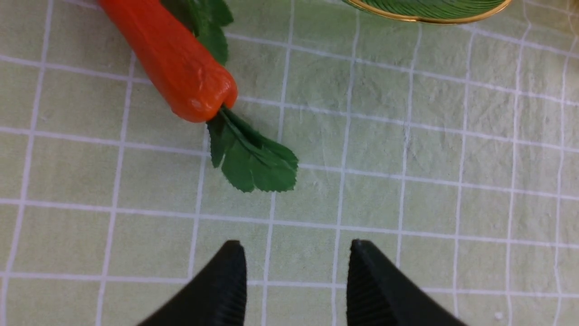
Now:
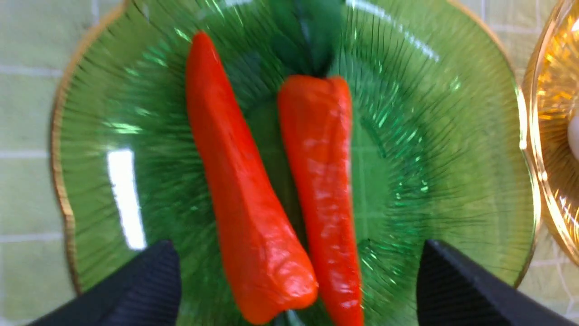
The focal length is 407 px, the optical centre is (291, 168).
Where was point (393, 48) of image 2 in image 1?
out of view
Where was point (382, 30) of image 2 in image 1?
out of view
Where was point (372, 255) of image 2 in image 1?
out of view
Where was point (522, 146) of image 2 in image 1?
out of view
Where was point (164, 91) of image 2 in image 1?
out of view
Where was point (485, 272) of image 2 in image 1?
on the gripper
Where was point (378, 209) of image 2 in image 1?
out of view
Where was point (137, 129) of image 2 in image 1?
out of view
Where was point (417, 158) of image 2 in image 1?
out of view
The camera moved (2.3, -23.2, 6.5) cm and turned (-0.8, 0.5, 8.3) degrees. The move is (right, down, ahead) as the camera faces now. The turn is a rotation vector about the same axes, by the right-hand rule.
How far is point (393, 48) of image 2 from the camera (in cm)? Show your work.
Same point in image 1: out of view, so can't triangulate
Estimated depth ≈ 23.7 cm
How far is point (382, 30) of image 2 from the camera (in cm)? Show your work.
Same point in image 1: out of view, so can't triangulate
Estimated depth ≈ 22.9 cm
